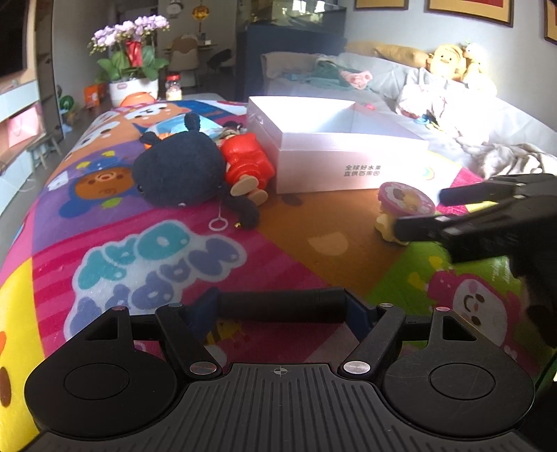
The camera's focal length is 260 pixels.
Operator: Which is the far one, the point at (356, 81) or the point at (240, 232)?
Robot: the point at (356, 81)
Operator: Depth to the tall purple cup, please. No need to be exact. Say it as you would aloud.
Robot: not found
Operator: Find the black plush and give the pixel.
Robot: (179, 170)
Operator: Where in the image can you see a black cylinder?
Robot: (282, 303)
